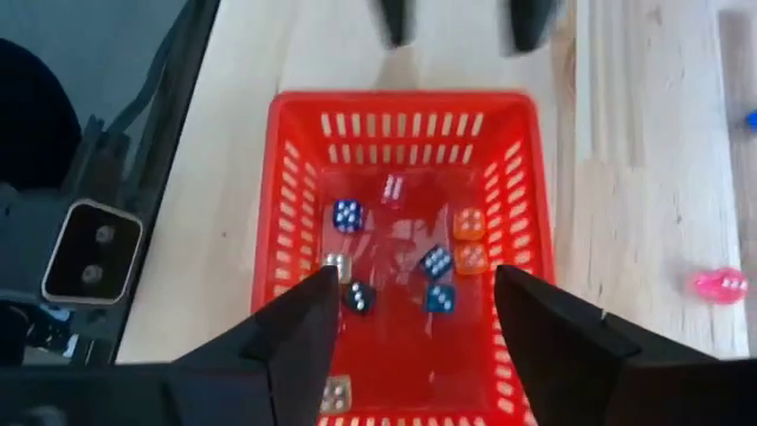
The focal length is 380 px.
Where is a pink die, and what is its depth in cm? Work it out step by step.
Position in the image: (722, 285)
Edge pixels: (721, 269), (721, 303)
Apparent size = 303 - 269 = 34 px
Physical size ≈ 1.7 cm
Depth = focal length · physical size / apparent size = 380 · 1.7 / 34 = 19.0 cm
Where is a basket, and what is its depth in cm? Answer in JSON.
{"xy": [451, 140], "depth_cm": 19.1}
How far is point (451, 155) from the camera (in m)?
0.203
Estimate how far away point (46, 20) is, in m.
0.246
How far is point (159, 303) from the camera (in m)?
0.200
